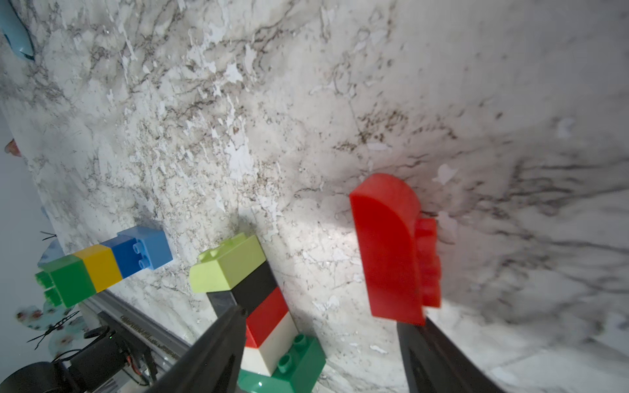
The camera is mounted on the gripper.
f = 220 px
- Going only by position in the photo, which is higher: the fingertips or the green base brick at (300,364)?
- The fingertips are higher in the photo.
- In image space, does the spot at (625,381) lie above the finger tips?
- No.
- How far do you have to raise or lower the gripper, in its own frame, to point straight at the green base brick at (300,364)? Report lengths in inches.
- In gripper coordinates, the vertical correction needed to align with the green base brick at (300,364) is 2.4 inches down.
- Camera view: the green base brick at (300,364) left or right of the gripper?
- Aligning the TCP with the green base brick at (300,364) requires a shift to the left.
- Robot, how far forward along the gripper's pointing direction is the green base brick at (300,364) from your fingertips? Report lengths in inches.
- Along the tool axis, the green base brick at (300,364) sits beyond the tool tip by 0.6 inches.
